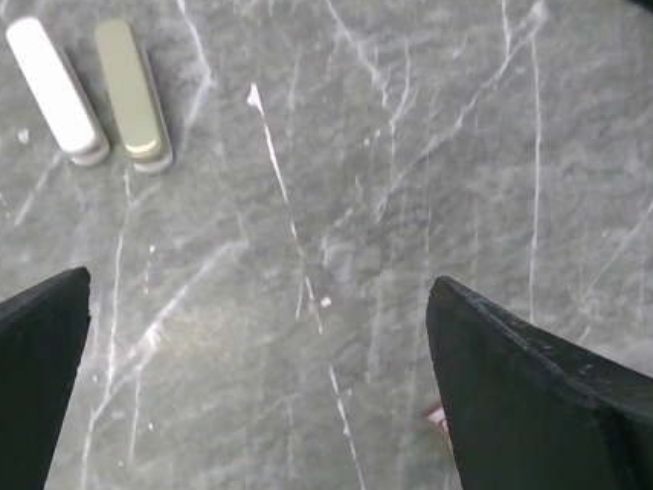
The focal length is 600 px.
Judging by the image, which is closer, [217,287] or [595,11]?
[217,287]

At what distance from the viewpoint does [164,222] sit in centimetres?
42.1

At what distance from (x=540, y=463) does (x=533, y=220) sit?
0.367 m

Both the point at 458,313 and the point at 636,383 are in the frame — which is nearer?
the point at 636,383

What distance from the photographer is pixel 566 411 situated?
8.0 centimetres

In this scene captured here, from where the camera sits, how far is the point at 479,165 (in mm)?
441

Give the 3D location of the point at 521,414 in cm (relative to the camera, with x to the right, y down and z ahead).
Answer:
(3.0, 2.6, 9.5)

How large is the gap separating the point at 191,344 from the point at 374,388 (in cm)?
12.6

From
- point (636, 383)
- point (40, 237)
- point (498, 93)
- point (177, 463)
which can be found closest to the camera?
point (636, 383)

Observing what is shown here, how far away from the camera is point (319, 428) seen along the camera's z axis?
0.396 m

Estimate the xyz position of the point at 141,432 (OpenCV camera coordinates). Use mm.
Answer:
(-122, 124, 390)

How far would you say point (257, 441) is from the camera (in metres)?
0.393

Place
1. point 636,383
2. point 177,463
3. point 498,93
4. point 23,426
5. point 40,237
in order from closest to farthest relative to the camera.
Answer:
point 636,383 → point 23,426 → point 177,463 → point 40,237 → point 498,93

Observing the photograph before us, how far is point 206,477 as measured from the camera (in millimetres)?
386

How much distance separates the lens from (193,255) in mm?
417

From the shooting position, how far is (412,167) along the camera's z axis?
0.438m

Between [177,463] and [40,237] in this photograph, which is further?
[40,237]

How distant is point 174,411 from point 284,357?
0.265 ft

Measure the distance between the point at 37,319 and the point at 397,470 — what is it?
323 millimetres

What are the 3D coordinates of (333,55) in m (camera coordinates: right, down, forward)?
(0.005, -0.146, 0.455)

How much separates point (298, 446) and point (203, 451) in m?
0.062

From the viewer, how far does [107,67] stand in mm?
396

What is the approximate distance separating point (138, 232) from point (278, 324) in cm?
12.0
